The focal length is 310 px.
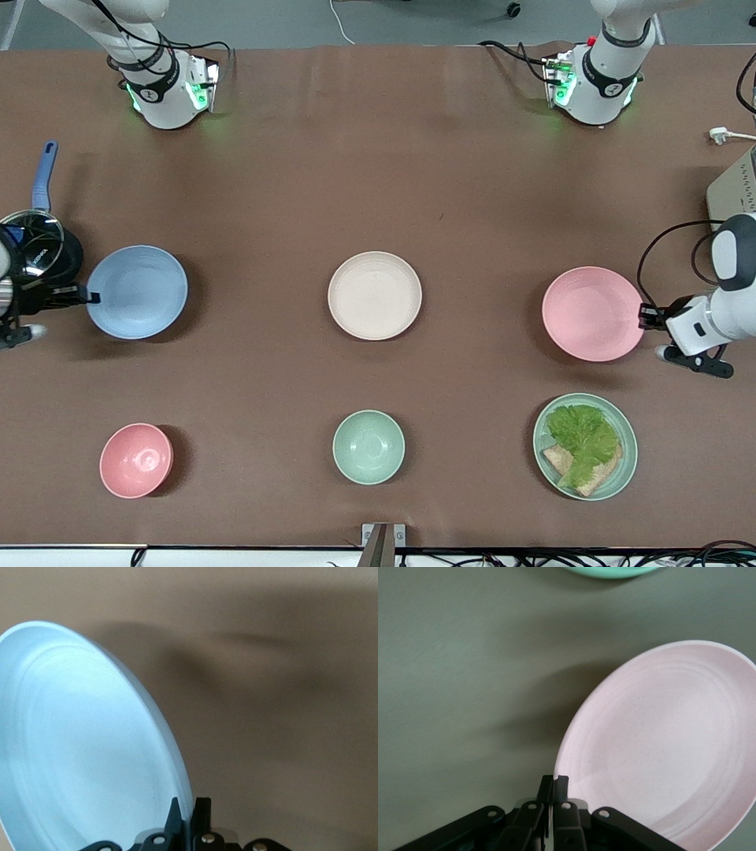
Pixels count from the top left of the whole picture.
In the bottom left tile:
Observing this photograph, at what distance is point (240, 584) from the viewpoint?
20.7cm

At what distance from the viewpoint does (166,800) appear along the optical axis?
0.18 m

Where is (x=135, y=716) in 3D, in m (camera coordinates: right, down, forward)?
(-0.030, 0.004, 0.181)

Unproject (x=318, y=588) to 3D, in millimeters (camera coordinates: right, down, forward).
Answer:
(80, -74, 183)

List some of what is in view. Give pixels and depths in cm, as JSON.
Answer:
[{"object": "blue plate", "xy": [74, 757], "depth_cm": 21.7}]

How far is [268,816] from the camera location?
25.7 cm

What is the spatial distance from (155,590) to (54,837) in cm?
20.2

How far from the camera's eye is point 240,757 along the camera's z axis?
0.25 metres

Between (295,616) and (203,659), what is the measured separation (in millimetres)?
76

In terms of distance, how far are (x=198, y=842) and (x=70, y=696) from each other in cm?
12.6

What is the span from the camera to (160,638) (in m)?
0.25

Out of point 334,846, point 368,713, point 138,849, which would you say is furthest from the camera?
point 334,846

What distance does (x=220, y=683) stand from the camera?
23.9 cm

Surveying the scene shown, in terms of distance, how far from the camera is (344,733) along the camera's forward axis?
204mm

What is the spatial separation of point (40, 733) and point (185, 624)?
13.1 centimetres

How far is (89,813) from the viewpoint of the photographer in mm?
224

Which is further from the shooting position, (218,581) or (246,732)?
(246,732)
